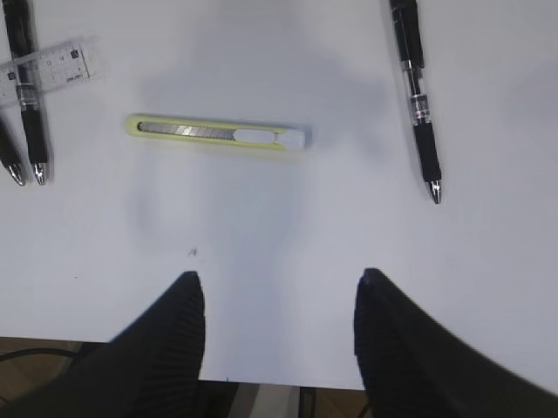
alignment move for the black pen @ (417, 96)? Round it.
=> About 4 inches to the right and 1 inch up.
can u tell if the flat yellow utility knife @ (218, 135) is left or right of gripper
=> The answer is left.
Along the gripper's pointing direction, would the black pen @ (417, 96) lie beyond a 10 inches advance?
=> no
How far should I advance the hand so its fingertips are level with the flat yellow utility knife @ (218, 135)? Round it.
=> About 7 inches.
